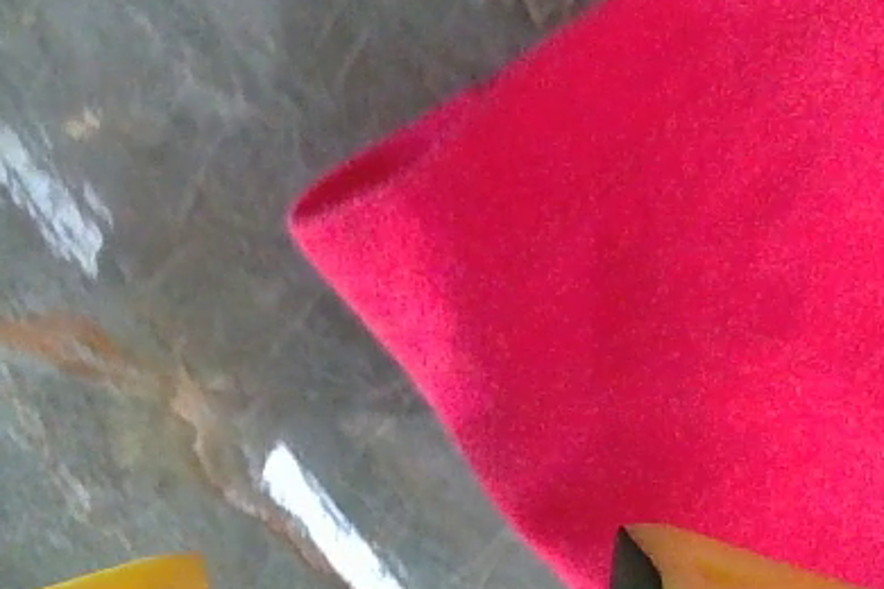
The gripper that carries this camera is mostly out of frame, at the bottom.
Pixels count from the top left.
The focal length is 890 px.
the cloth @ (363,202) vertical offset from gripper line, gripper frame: 4 centimeters up
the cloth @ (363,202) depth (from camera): 9 centimeters
